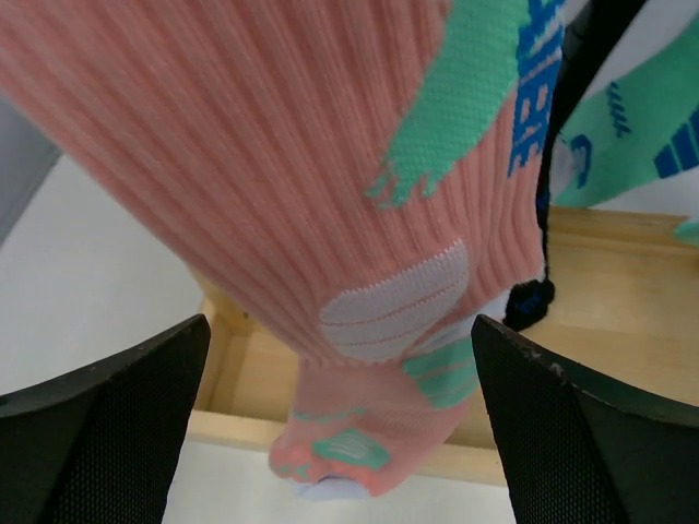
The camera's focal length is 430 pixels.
Input: Please report the offset of the teal sock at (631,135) from the fingertips as a signed x, y, z triple in centimeters along the camera axes x right, y down, z forward.
Output: (22.0, -12.0, 17.5)
